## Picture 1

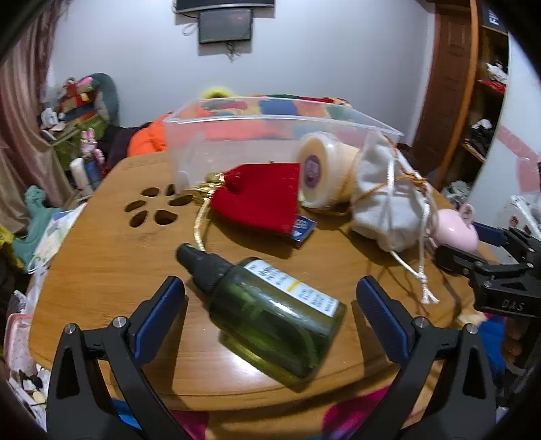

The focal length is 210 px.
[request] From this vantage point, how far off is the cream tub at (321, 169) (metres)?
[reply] Around 0.157 m.
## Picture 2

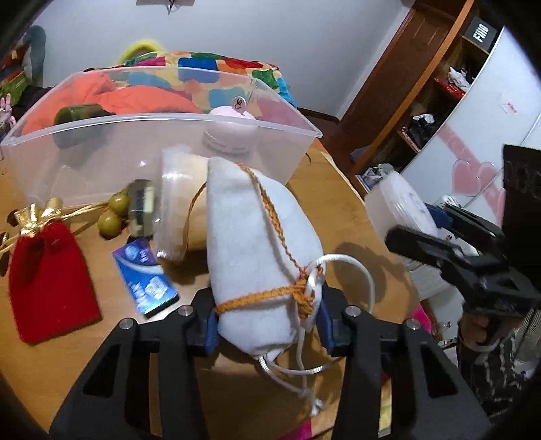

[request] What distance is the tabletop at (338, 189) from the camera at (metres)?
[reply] Around 0.268 m.
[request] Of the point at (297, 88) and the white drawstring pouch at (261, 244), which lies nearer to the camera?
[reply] The white drawstring pouch at (261, 244).
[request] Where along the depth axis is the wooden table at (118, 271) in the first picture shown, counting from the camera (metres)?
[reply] Around 0.120 m.
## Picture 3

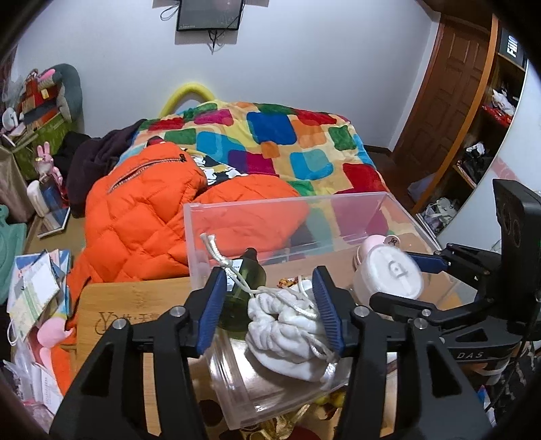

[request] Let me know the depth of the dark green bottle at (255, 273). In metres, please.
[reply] Around 0.167 m.
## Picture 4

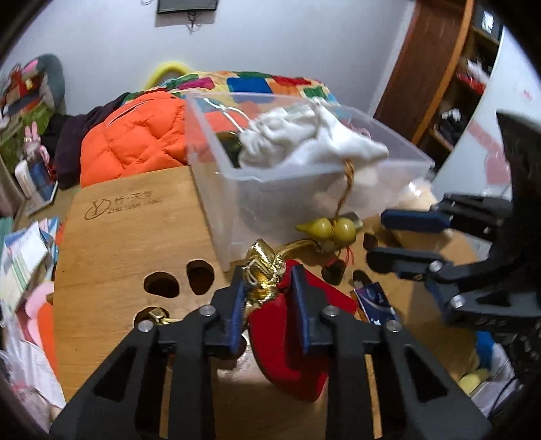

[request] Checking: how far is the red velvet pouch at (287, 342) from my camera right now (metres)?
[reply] Around 0.094 m.
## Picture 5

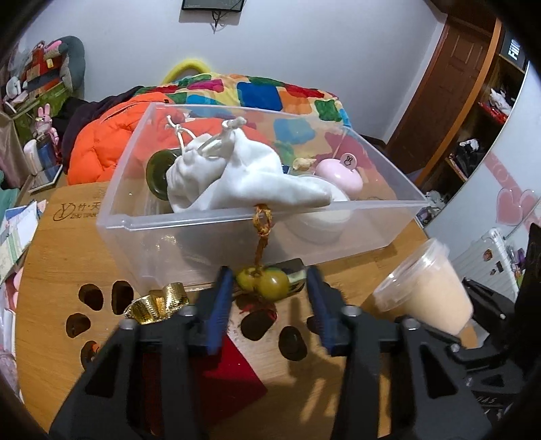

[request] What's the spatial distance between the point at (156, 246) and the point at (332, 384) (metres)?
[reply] Around 0.140 m.
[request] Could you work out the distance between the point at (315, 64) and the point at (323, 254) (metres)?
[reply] Around 1.742 m.
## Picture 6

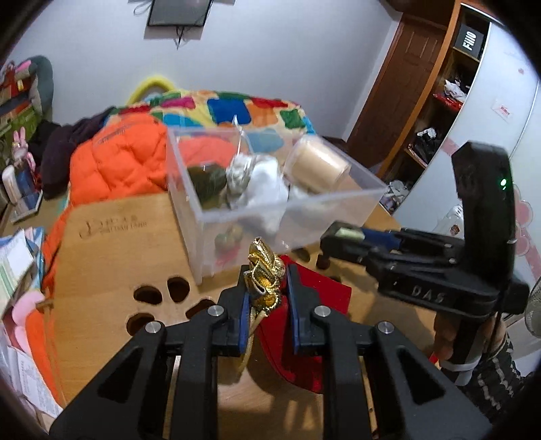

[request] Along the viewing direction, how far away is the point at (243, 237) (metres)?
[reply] Around 0.152 m.
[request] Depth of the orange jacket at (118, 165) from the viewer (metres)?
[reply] Around 0.247 m.
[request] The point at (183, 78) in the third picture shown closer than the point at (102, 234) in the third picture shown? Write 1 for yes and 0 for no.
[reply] 0
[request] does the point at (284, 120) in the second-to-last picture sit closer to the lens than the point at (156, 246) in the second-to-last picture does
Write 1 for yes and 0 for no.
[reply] 0
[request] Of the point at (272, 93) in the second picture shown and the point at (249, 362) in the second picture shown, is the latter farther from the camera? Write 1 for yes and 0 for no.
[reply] 0
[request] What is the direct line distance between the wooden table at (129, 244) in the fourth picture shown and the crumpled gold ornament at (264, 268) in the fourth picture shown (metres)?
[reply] Around 0.107 m.
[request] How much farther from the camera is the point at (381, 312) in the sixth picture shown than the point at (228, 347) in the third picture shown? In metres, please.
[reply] 0.039 m.
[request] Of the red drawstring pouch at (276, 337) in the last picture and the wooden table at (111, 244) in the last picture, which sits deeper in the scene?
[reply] The wooden table.
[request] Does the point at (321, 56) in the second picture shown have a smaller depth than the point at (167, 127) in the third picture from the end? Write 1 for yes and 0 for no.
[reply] 0
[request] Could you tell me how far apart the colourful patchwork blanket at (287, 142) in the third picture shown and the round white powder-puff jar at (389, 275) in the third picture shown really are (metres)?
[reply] Around 0.587 m.
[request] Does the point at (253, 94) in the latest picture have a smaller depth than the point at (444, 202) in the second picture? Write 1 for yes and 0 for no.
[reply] 0
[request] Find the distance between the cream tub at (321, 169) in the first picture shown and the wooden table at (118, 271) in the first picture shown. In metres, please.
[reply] Around 0.175 m.
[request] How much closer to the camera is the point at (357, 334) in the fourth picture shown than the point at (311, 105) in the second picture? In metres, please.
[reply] 1.932 m.
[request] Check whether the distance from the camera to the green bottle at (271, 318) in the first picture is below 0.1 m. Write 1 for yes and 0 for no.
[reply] 1
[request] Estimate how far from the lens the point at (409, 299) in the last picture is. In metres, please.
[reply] Around 0.090 m.
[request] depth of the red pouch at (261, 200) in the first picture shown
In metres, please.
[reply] Around 0.156 m.
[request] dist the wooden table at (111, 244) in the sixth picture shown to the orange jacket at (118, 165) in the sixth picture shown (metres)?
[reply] Around 0.156 m.
